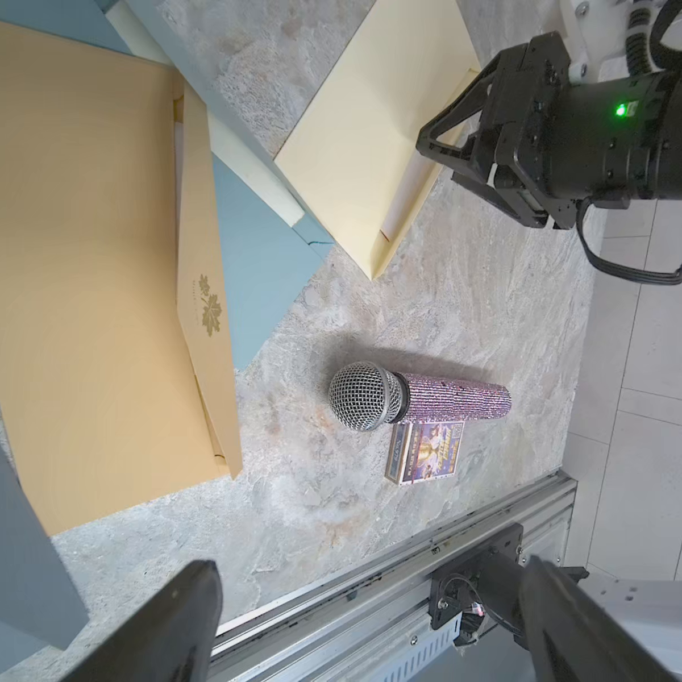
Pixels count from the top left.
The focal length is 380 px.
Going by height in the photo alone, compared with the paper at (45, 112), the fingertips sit lower.
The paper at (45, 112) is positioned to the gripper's left.
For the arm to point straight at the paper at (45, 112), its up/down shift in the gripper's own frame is 104 mm up.
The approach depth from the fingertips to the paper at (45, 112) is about 134 mm.
